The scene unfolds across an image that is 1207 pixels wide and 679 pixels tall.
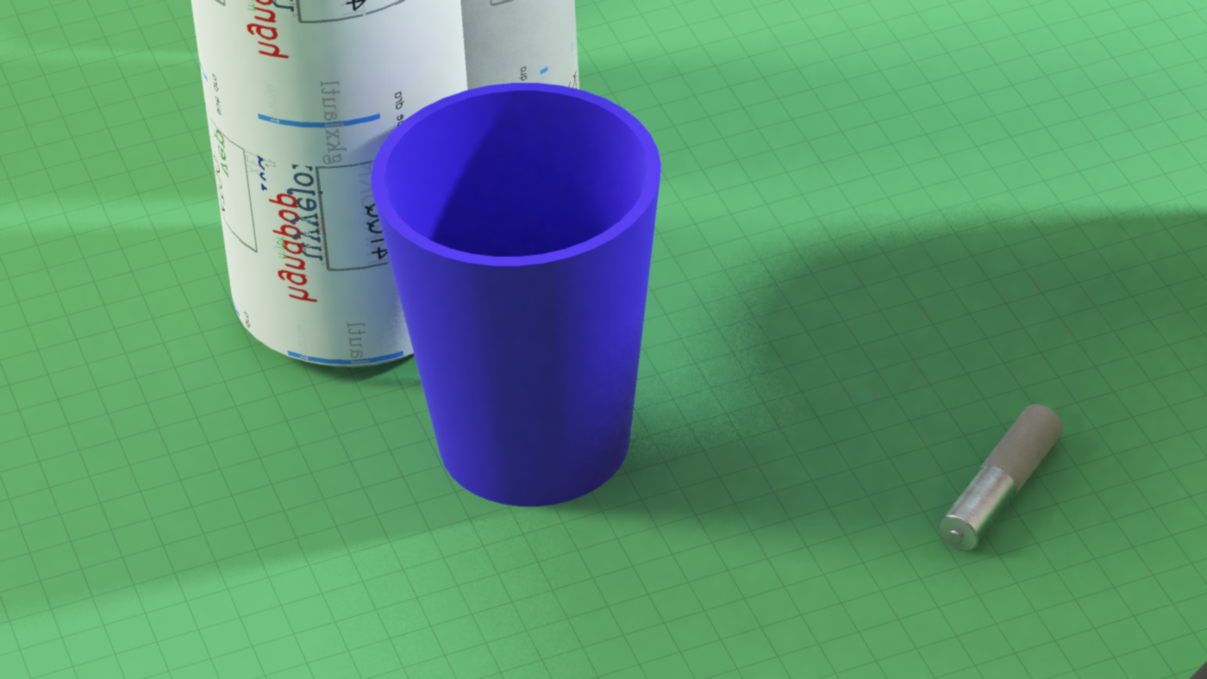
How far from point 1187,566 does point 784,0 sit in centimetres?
23.8

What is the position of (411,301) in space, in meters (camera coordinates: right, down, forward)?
(-0.043, -0.009, 0.850)

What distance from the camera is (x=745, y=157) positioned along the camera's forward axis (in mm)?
980

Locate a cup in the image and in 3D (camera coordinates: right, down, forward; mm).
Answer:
(525, 322), at (-17, -4, 836)

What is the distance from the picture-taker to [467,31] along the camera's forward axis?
0.937 m

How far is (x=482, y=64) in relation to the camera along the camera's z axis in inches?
37.18

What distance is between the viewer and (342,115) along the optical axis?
86.4 centimetres

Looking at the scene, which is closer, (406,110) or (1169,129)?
(406,110)

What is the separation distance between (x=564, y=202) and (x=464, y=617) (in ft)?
0.334

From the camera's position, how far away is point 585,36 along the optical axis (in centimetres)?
102.1

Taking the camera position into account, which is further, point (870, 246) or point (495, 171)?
point (870, 246)

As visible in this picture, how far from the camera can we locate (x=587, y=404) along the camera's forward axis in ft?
2.832

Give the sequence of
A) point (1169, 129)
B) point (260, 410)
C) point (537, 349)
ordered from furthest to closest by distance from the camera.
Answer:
point (1169, 129)
point (260, 410)
point (537, 349)

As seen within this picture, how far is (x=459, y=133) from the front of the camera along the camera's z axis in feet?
2.859

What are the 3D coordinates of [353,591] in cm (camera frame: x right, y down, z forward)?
(-5.8, 5.8, 86.6)

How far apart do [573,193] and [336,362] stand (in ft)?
0.256

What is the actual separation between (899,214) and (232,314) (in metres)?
0.172

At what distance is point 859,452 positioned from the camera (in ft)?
2.934
